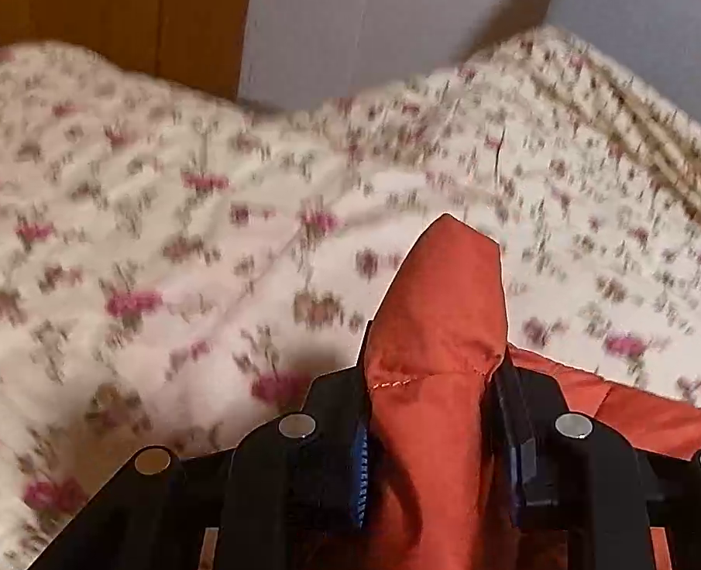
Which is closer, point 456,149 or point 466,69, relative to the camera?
point 456,149

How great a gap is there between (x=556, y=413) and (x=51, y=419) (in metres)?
0.194

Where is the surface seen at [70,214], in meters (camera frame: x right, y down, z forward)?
(-0.183, -0.038, 0.269)

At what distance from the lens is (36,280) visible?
0.225 meters

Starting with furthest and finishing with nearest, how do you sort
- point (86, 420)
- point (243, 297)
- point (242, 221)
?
point (242, 221), point (243, 297), point (86, 420)

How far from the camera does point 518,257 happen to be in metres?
0.303

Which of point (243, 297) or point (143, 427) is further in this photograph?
point (243, 297)

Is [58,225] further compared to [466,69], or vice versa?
[466,69]

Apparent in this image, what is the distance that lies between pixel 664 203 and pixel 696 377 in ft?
2.133

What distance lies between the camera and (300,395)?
203 millimetres

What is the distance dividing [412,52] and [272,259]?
3.861 ft

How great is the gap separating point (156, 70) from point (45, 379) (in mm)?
1263

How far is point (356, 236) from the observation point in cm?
28.5

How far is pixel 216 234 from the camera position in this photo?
0.891ft

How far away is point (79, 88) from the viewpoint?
1.315ft

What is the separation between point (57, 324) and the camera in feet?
0.682

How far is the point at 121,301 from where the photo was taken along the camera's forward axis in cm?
22.6

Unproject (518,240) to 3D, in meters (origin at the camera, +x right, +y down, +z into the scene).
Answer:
(0.118, -0.030, 0.320)

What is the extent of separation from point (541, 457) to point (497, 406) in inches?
0.69

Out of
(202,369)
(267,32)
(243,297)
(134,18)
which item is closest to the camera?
(202,369)

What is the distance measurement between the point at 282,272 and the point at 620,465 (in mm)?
211

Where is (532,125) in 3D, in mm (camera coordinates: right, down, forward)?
(235, -208, 567)

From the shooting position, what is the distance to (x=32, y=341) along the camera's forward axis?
7.80 inches
